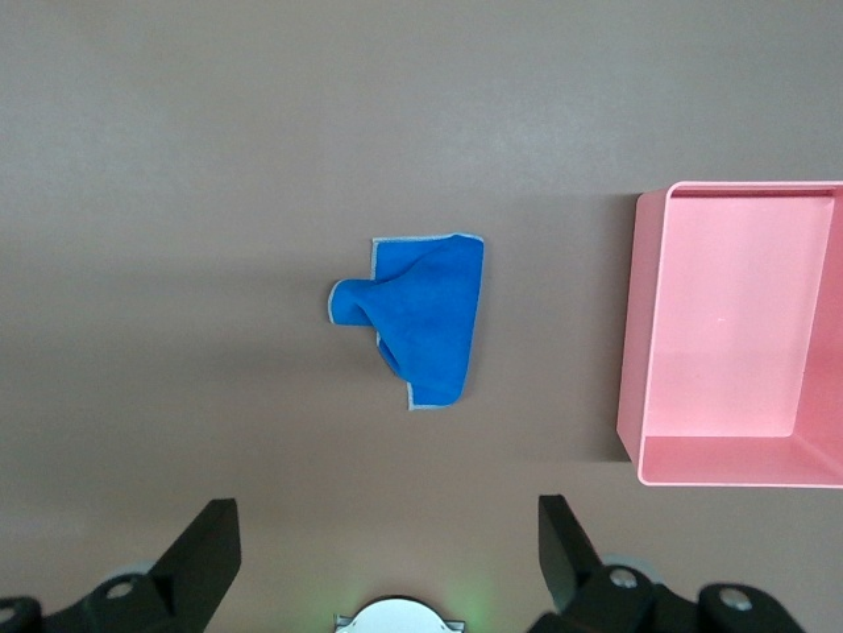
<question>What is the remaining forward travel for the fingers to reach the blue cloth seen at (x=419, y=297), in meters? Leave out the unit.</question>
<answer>0.420</answer>
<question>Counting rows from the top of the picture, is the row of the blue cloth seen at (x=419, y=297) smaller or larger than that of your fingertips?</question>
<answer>smaller</answer>
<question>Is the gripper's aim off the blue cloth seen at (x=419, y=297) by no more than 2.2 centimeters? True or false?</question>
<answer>false</answer>
